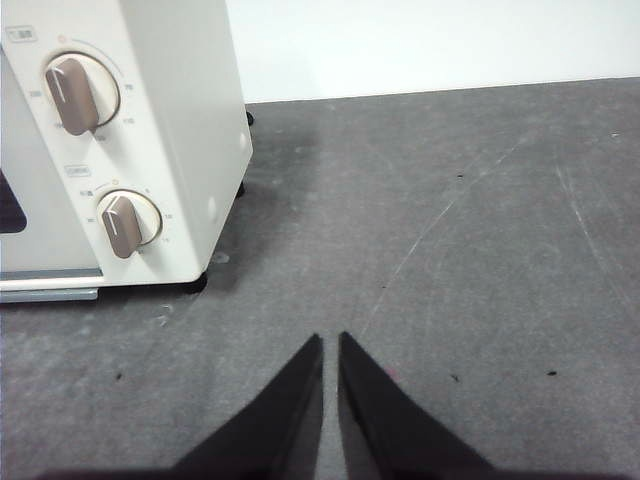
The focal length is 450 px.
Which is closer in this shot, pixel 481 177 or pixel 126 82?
pixel 126 82

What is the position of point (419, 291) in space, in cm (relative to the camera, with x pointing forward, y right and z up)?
(31.0, 6.3, -3.6)

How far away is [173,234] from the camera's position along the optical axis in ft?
0.893

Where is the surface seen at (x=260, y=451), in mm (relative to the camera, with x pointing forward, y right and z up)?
(70, -10, -33)

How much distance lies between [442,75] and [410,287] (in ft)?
1.499

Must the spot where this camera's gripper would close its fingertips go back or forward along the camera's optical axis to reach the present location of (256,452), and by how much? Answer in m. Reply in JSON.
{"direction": "back", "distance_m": 0.054}

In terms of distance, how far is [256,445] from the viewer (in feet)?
0.233

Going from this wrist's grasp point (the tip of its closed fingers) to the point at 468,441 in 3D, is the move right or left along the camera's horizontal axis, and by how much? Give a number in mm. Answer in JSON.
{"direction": "right", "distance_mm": 66}

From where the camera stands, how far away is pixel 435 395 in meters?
0.240

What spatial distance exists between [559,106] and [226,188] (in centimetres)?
46.4

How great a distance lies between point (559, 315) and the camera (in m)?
0.282

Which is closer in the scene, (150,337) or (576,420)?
(576,420)

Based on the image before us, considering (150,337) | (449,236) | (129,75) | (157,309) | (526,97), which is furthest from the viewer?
(526,97)

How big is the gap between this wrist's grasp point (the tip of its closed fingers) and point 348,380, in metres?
0.030

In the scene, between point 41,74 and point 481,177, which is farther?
point 481,177

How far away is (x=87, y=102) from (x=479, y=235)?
28.3cm

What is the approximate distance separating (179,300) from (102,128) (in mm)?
132

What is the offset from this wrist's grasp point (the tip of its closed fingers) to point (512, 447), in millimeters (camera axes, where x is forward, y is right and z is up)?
(91, 86, -69)

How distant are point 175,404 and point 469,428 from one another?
0.155m

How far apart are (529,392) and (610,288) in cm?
11.2

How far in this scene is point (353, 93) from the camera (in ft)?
2.235

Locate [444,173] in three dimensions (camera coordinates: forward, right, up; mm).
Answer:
(456, 118, 66)

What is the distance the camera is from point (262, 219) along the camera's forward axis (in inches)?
15.92

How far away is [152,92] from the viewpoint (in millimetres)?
230

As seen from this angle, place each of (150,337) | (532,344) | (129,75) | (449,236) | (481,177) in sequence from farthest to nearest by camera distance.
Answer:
(481,177) > (449,236) > (150,337) > (532,344) > (129,75)

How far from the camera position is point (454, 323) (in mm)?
283

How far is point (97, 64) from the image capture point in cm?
21.7
